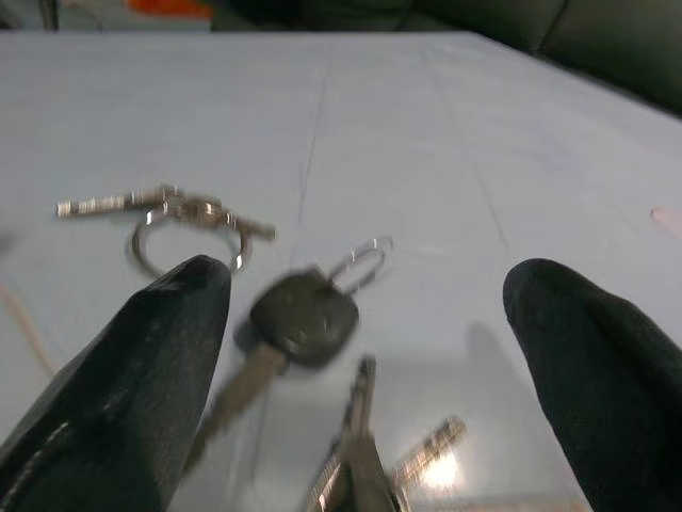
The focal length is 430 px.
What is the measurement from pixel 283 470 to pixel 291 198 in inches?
4.87

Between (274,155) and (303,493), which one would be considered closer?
(303,493)

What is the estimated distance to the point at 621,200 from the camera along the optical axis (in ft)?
0.908

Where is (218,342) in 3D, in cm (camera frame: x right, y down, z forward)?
(-2.8, 2.1, 10.0)

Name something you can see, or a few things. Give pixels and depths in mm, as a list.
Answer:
- black-headed key [304,314]: 136 mm

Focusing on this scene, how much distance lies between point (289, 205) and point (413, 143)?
4.53 inches

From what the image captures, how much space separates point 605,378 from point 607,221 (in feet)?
0.718

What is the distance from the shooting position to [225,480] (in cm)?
10.6

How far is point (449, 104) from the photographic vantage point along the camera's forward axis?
0.353 meters

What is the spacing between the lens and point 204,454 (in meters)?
0.110

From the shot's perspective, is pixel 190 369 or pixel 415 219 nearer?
pixel 190 369

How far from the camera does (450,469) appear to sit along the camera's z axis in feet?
0.386

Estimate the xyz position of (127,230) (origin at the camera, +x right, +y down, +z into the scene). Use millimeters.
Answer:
(-82, -7, 167)

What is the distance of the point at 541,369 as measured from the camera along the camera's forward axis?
0.090m

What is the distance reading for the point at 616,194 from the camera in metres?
0.283

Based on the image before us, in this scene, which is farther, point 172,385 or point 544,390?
point 544,390

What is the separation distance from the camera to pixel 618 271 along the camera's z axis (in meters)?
0.211
